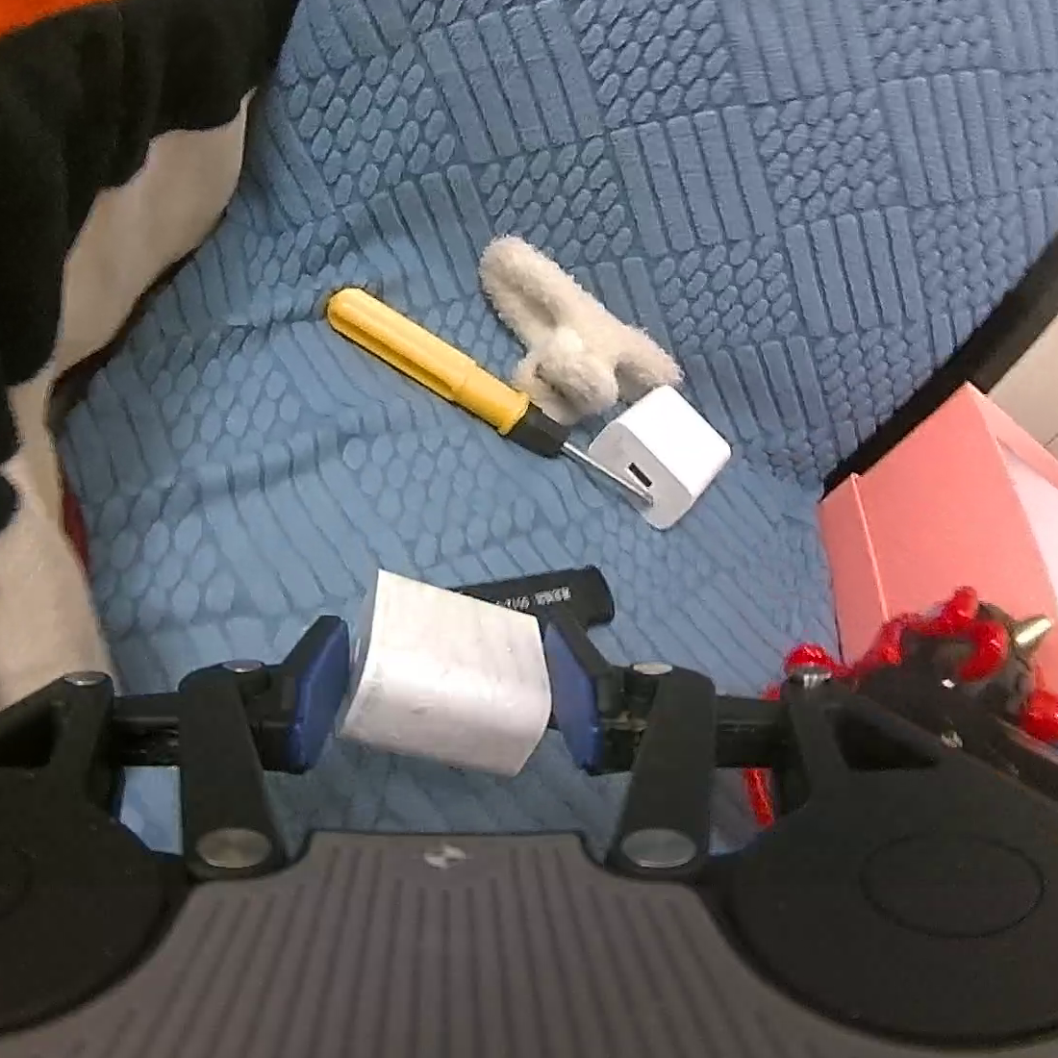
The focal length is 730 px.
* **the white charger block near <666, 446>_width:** 2.0 in
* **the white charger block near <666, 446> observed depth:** 12.5 in
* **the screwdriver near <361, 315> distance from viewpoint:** 12.1 in
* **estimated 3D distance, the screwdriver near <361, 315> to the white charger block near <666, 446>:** 5.8 in
